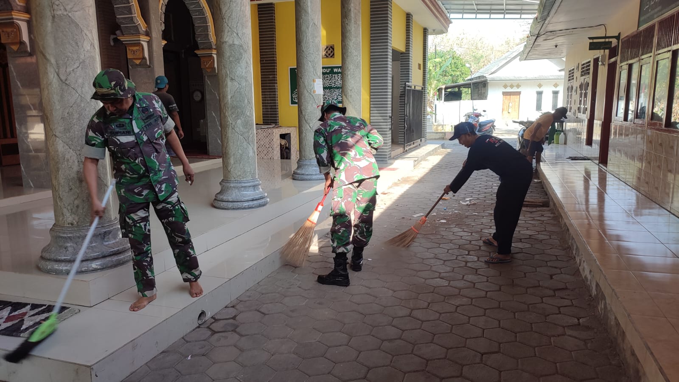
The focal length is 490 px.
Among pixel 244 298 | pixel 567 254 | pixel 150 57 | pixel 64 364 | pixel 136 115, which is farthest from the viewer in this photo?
pixel 150 57

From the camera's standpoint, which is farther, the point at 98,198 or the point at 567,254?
the point at 567,254

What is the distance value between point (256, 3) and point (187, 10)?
1865mm

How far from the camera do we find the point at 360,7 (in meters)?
9.68

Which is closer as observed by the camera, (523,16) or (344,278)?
(344,278)

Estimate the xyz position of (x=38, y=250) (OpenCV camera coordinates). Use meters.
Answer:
(-2.54, 0.50, 4.09)

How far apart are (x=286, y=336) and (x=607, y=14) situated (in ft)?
29.1

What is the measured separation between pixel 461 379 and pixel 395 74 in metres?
12.8

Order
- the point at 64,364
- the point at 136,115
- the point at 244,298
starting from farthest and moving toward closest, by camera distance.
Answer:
the point at 244,298 → the point at 136,115 → the point at 64,364

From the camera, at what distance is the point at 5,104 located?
9000 mm

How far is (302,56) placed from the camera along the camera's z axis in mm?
7777

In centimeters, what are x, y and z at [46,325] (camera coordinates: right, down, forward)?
(-177, 81, 294)

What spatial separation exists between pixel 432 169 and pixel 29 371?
10.3 meters

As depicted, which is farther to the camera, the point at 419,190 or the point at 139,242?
the point at 419,190

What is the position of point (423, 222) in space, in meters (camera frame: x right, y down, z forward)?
(0.92, 0.34, 5.29)

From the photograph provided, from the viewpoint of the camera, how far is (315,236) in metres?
5.96

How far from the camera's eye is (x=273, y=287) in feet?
14.4

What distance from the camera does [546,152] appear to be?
1264 centimetres

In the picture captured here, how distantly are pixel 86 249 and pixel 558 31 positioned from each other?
1082 centimetres

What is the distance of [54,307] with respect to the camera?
306 centimetres

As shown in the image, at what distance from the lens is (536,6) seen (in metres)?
17.3

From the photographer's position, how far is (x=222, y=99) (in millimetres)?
5738

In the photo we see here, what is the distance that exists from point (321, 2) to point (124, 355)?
9868 millimetres
